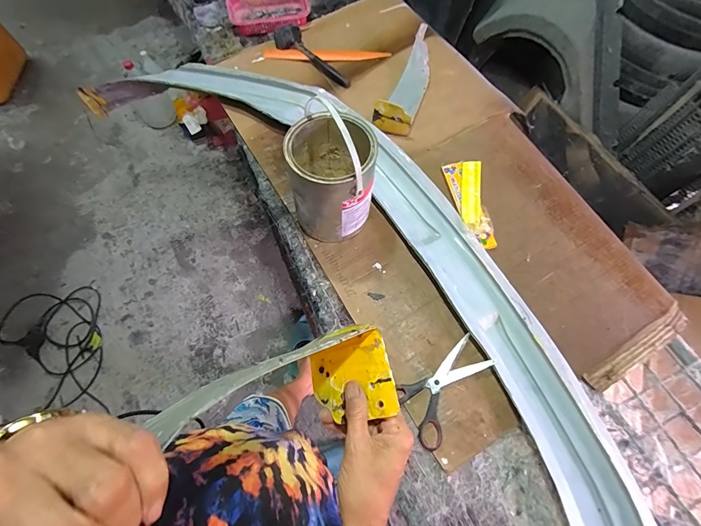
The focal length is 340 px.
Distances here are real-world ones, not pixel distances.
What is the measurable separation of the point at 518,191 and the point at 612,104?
1070 millimetres

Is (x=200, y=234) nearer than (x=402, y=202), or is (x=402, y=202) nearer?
(x=402, y=202)

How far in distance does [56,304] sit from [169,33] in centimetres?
166.1

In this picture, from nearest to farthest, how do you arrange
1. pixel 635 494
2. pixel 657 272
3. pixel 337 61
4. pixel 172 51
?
pixel 635 494 < pixel 337 61 < pixel 657 272 < pixel 172 51

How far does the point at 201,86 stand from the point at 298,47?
30.2cm

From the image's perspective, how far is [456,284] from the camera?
0.682 metres

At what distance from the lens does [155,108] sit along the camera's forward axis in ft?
5.751

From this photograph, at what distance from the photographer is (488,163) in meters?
0.803

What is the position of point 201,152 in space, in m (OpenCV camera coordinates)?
(-0.750, -0.556, 1.734)

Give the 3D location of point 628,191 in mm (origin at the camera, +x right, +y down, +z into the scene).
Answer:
(1061, -272, 1313)

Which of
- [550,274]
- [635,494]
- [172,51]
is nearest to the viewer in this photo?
[635,494]

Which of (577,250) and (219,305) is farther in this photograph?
(219,305)

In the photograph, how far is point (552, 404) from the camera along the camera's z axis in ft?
1.947

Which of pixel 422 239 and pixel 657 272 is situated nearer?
pixel 422 239

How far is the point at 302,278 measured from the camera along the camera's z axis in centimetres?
72.3

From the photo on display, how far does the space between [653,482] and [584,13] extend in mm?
1625

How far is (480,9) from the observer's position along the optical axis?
1781mm

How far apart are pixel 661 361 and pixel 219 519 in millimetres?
773

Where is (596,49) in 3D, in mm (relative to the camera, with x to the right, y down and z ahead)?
(977, -846, 1365)

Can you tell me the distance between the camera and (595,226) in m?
0.756

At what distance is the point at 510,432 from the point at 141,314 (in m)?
1.423

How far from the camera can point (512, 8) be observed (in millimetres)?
1559

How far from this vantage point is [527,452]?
58.2cm
